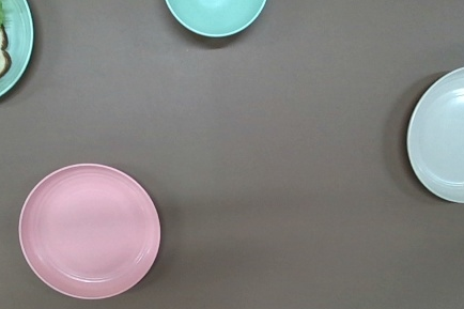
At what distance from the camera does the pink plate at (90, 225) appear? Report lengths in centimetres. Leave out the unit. 60.3
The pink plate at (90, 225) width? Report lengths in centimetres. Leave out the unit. 19.7
